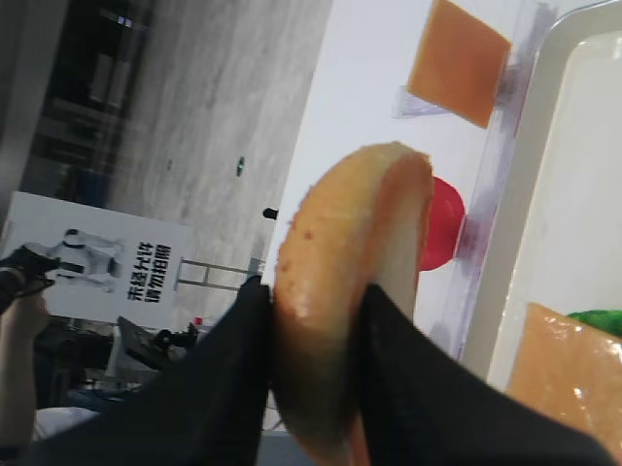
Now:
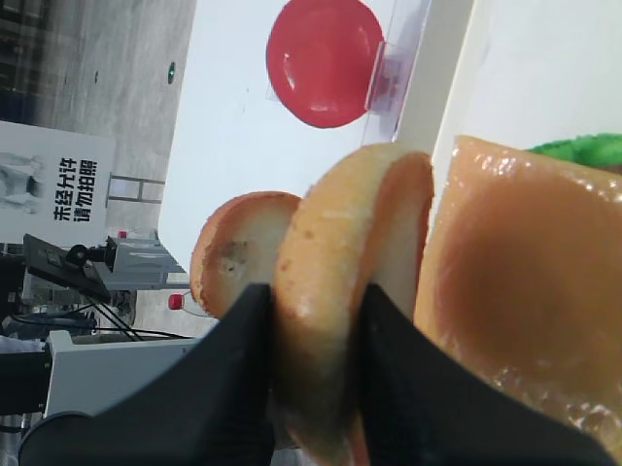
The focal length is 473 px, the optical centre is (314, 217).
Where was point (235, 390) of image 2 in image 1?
on the gripper
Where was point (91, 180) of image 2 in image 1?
[164, 263]
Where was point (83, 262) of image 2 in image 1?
[167, 346]
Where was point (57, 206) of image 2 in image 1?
[132, 286]
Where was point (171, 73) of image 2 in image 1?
[240, 166]
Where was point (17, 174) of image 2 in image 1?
[101, 255]
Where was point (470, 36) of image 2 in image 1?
[532, 216]
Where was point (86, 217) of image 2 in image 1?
[156, 299]
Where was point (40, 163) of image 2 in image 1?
[121, 246]
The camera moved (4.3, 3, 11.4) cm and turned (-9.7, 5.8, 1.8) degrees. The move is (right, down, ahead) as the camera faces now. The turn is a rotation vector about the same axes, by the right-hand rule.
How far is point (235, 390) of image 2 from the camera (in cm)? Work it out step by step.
Same point in image 1: it moves with the camera, so can't triangulate
Depth by eye ≈ 7.4 cm
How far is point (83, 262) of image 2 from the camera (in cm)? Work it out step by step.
Same point in image 1: (167, 346)
Lens distortion: small
Corrected for the turn = (167, 346) rotated by (9.7, -5.8, -1.8) degrees = (121, 271)
Shift in x = 121 - 83 = 38 px
Pixels from centre = 121 - 314 = -193 px
Depth = (focal length * move right - pixels from centre * move ahead) / shift = (473 * 4.3 - (-193) * 11.4) / 38 = (2033.9 - (-2200.2)) / 38 = 4234.1 / 38 = 111.4 cm
